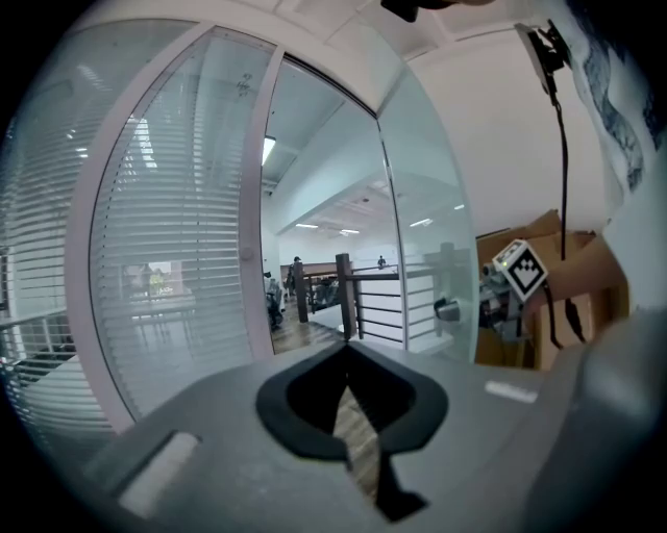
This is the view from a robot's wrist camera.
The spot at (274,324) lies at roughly 2532 millimetres from the camera.
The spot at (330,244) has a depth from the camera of 3696 millimetres.
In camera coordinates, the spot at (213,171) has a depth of 297 millimetres.
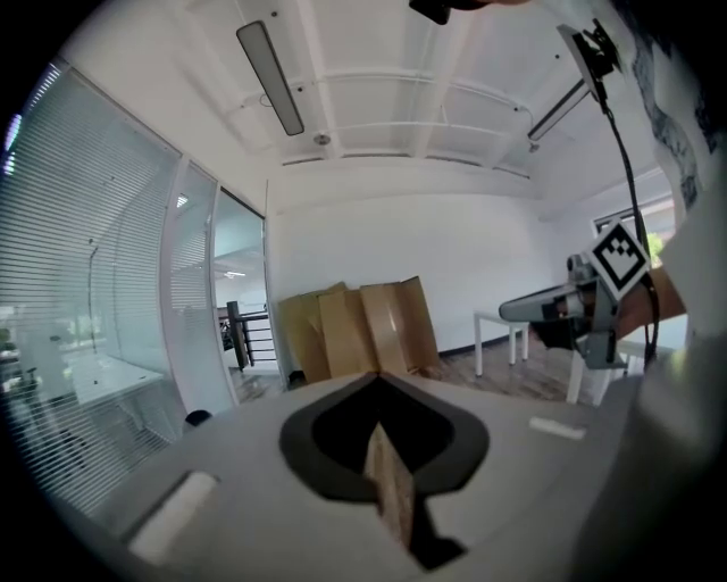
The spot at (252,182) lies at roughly 1629 millimetres from the camera.
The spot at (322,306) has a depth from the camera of 1884 millimetres.
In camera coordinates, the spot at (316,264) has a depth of 2167 millimetres.
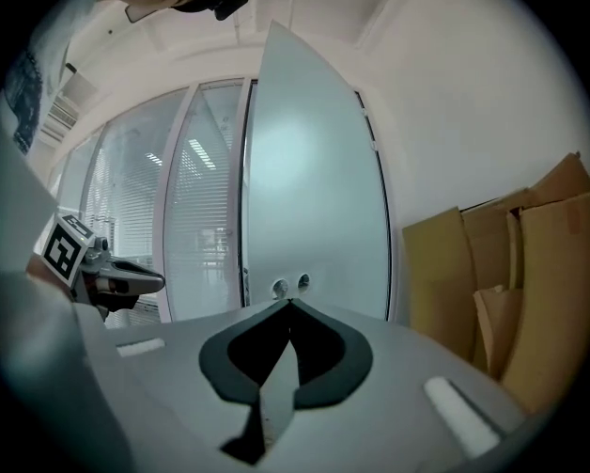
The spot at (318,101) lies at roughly 748 millimetres from the camera.
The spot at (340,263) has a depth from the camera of 723 millimetres.
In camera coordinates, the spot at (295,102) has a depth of 726 millimetres.
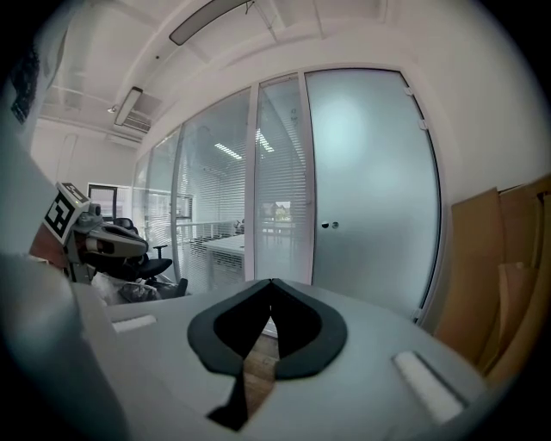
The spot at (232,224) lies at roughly 988 millimetres from the camera.
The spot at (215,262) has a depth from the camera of 1072 millimetres.
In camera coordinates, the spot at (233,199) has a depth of 974 millimetres.
